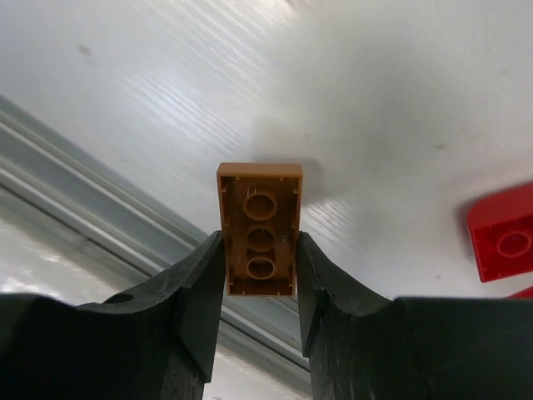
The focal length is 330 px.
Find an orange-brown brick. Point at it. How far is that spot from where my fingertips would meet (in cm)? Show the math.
Where the fingertips would meet: pixel (261, 239), depth ~ 14.9 cm
Orange-brown brick: pixel (260, 195), depth ~ 13.2 cm
Forward = object depth - fingertip depth = 13.2 - 14.9 = -1.7 cm
Right of the fingertips ~ 0.0 cm
Down from the fingertips ~ -2.0 cm
Straight-line distance = sqrt(forward**2 + right**2 + down**2) = sqrt((-1.7)**2 + 0.0**2 + (-2.0)**2) = 2.6 cm
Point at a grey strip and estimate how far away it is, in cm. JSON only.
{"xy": [43, 168], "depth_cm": 17.5}
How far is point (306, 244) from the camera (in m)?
0.123
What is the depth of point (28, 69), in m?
0.147
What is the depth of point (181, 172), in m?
0.163
